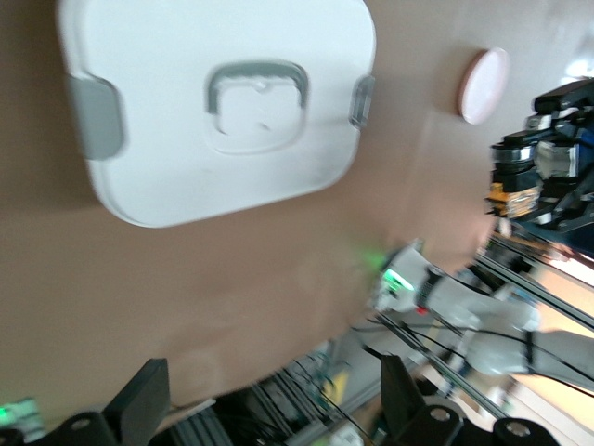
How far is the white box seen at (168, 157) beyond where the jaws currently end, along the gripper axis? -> 19.6 centimetres or so.
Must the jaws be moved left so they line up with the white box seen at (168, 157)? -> Yes.
